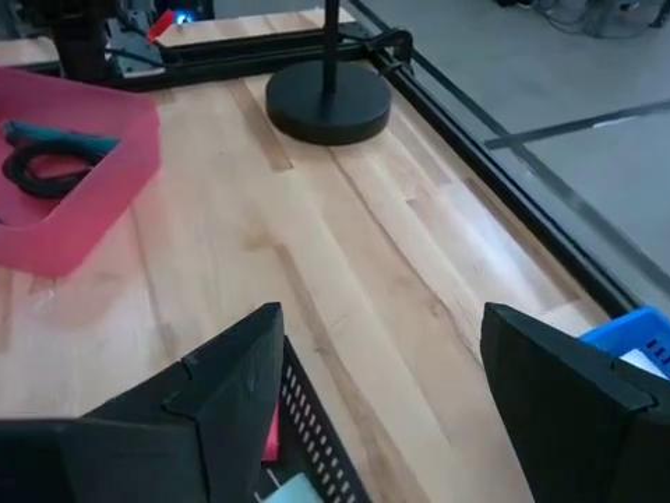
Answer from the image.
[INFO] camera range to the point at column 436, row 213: 460 mm
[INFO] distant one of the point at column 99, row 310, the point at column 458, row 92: The point at column 458, row 92
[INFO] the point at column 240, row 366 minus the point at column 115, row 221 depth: -351 mm
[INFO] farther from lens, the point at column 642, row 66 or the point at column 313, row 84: The point at column 642, row 66
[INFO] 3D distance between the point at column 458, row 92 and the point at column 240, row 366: 2551 mm
